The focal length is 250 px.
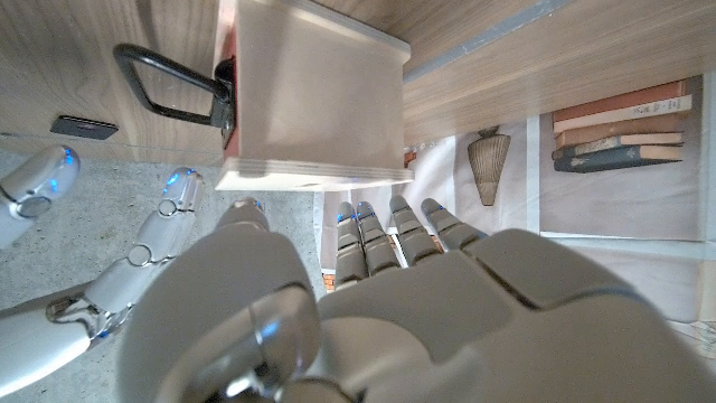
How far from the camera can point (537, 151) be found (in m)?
0.410

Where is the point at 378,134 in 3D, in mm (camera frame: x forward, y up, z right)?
(201, 54, 21)

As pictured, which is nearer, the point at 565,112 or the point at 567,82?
the point at 567,82

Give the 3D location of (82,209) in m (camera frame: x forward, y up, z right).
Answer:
(0.671, -0.004, -0.728)

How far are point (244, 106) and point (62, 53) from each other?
21.1cm

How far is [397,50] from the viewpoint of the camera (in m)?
0.211

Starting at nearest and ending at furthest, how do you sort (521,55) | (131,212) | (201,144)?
(521,55)
(201,144)
(131,212)

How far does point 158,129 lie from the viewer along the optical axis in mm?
428

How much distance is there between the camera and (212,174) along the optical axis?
33.16 inches

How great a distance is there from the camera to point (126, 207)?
0.722 m

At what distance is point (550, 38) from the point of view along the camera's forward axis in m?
0.218

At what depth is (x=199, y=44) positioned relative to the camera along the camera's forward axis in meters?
0.210

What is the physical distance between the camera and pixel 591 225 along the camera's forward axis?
36.0 cm

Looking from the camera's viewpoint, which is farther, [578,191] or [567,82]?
[578,191]

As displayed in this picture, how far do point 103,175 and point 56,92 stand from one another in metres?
0.534

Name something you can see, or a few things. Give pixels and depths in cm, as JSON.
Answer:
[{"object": "box", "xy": [316, 100], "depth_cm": 17.1}]

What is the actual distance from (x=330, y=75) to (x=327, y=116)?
0.091 feet

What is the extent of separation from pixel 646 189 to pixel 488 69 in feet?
0.855
